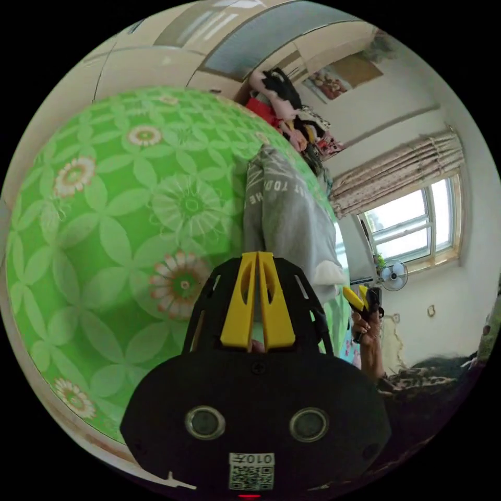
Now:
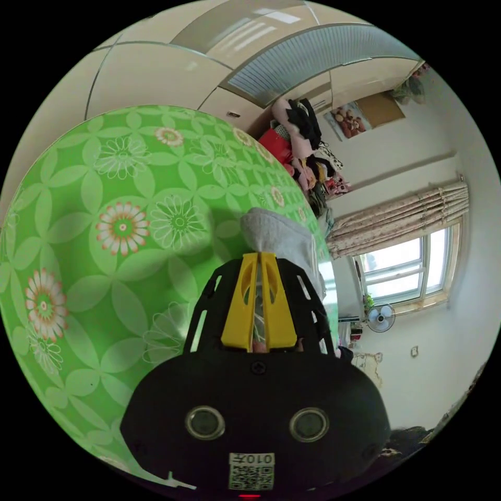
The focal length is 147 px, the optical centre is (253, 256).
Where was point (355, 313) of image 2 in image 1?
[367, 275]
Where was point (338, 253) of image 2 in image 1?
[342, 212]
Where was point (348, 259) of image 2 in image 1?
[353, 217]
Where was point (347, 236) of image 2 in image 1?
[348, 192]
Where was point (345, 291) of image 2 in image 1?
[355, 253]
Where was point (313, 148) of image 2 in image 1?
[294, 108]
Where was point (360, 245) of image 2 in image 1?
[363, 201]
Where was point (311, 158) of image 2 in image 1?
[298, 121]
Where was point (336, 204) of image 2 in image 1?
[332, 163]
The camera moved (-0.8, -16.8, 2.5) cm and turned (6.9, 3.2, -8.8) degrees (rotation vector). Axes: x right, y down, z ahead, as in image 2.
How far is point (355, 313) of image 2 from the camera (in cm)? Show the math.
In image 1: (367, 275)
Lens distortion: too large to triangulate
Depth ~ 247.5 cm
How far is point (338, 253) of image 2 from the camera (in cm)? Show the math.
In image 1: (342, 212)
Lens distortion: too large to triangulate
Depth ~ 207.0 cm
